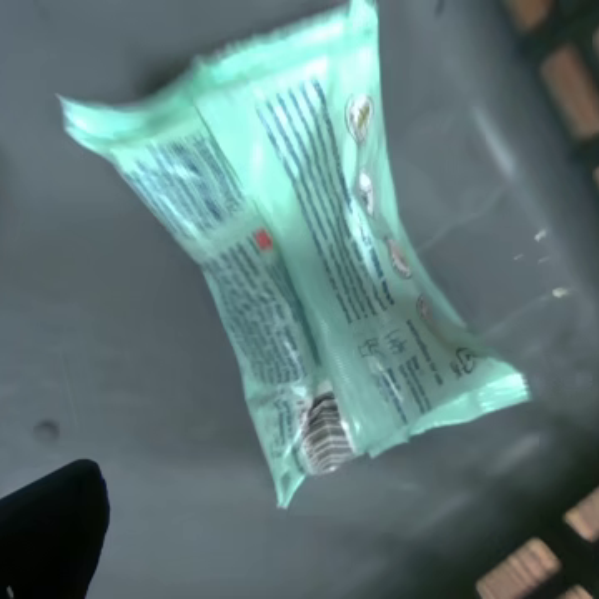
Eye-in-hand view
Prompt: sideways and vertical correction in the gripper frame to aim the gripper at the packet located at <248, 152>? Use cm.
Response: left by 3.2, up by 4.7

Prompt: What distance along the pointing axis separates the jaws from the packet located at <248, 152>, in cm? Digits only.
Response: 6.5

